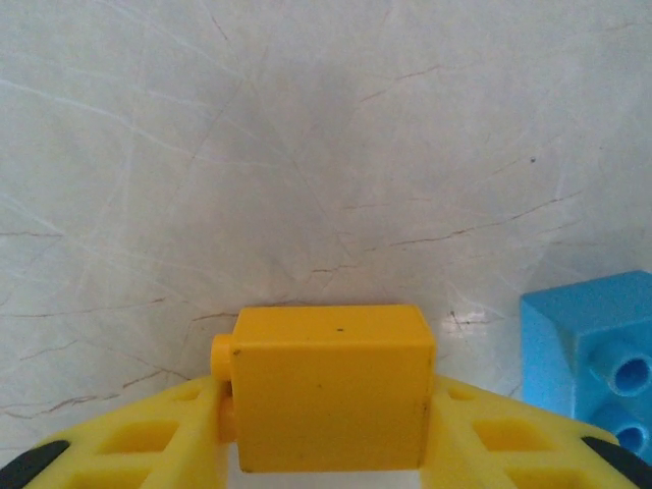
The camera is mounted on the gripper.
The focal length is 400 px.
[request] How distant is the small yellow brick at 331,382 from point 524,146?
A: 9.9cm
B: 6.3cm
C: 2.6cm
D: 4.0cm
[reply] B
[request] Tell me how far into the scene the small yellow brick at 331,382 sits, measured from the camera.
A: 4.0cm
B: 7.6cm
[reply] B
[request] Find the distance between point 372,430 and point 104,270.
A: 1.7cm
B: 12.4cm
C: 6.4cm
D: 3.3cm
[reply] C
[request] Next, the distance between point 239,382 and point 99,224.
A: 2.1cm
B: 8.6cm
C: 4.2cm
[reply] C
[request] What is the depth value of point 372,430?
A: 16.0cm
B: 7.9cm
C: 32.4cm
[reply] B
